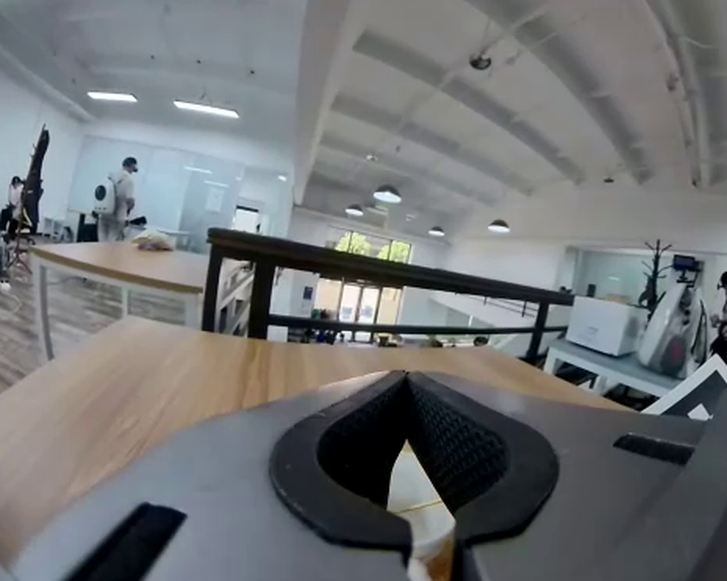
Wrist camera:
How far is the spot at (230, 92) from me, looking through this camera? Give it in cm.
340.2
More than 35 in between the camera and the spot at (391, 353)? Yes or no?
no
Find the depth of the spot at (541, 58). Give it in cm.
129.1
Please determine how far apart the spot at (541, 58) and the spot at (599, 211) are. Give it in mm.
3809
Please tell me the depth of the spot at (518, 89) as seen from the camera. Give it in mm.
2066
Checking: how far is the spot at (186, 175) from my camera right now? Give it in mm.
3846
